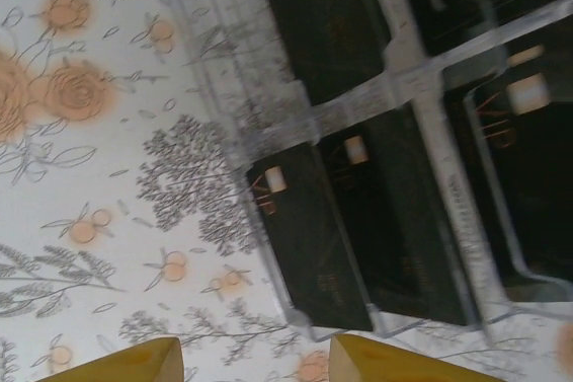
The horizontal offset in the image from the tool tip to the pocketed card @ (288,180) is 1.5 cm right.
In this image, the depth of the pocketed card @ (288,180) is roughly 17.4 cm.
